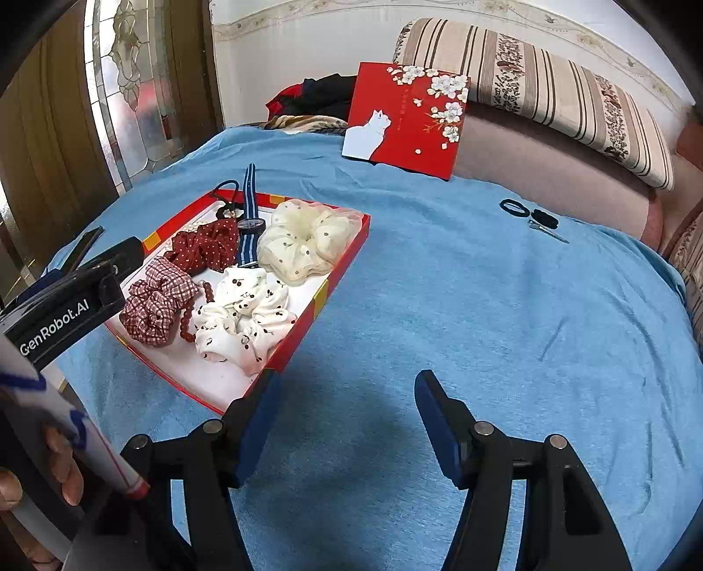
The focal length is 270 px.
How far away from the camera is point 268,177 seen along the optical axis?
444 millimetres

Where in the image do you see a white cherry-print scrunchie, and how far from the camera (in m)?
[244,316], 0.210 m

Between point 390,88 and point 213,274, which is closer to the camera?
point 213,274

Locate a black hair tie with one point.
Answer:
(536, 215)

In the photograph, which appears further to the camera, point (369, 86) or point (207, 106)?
point (207, 106)

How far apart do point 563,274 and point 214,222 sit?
0.461 meters

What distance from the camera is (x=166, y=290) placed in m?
0.219

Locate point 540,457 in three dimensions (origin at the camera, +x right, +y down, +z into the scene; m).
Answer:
(0.061, 0.048, 0.058)

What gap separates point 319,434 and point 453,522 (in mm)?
115

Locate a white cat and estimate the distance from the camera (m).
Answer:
[367,138], 0.485 m

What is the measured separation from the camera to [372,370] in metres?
0.206

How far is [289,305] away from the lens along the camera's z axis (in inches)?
9.62

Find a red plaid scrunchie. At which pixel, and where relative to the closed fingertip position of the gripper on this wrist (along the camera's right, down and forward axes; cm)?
[156,301], offset (-18.4, -3.8, 8.3)

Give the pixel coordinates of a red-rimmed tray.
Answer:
(340, 268)

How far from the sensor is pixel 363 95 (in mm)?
443

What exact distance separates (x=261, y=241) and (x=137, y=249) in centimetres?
16.1

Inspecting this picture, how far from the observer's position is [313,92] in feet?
2.153

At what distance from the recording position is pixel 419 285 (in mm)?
270

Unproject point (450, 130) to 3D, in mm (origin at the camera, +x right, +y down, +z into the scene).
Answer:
(197, -331, 413)

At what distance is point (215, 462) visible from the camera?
6.0 centimetres

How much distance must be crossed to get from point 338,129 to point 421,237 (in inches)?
18.51

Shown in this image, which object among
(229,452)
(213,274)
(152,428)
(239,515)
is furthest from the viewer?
(213,274)

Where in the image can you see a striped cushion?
(540, 92)
